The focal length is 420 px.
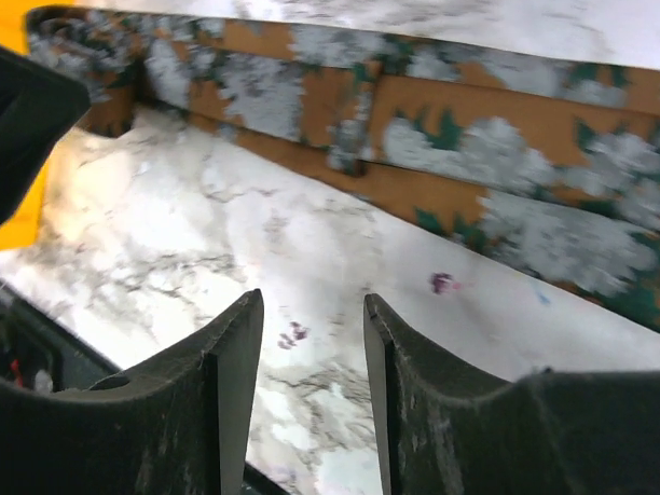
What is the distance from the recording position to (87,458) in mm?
49

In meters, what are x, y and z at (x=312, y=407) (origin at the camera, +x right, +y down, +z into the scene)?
(-0.009, 0.081, 0.213)

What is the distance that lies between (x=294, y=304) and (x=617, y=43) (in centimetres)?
16.2

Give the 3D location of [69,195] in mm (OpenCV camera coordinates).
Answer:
(-206, -41, 331)

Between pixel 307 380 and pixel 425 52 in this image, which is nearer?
pixel 425 52

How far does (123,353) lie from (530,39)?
0.317m

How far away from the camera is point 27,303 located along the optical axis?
404 mm

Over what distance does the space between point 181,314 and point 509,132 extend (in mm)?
215

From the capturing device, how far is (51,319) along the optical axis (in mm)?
380

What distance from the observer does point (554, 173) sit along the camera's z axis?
131mm

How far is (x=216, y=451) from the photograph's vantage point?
0.294ft

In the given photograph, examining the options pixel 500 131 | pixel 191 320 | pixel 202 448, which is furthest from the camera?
pixel 191 320

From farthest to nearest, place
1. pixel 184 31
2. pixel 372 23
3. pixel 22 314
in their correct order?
1. pixel 22 314
2. pixel 184 31
3. pixel 372 23

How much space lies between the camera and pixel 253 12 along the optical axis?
0.675 ft

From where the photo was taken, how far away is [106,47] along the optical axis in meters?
0.251

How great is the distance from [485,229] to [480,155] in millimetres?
25

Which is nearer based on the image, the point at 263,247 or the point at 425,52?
the point at 425,52

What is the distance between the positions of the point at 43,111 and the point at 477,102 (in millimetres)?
159

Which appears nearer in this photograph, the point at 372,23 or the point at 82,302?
the point at 372,23

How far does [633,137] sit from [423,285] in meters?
0.086

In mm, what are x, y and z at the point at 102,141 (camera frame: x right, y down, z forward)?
(-160, -74, 295)

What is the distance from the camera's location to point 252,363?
0.429 ft

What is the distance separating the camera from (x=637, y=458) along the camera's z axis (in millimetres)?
30
